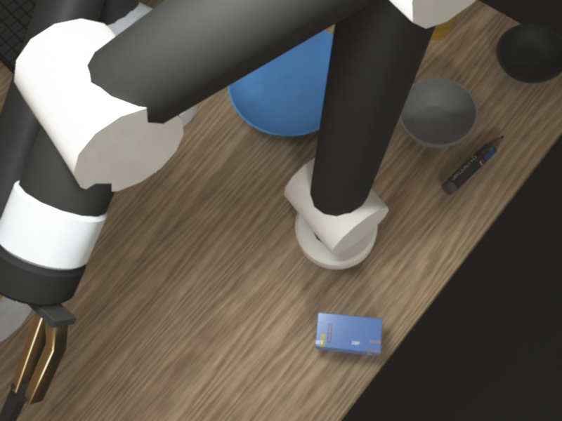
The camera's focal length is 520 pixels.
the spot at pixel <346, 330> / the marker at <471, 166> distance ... 11.0 inches
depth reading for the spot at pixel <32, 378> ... 14.7 inches
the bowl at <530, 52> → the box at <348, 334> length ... 19.3 inches
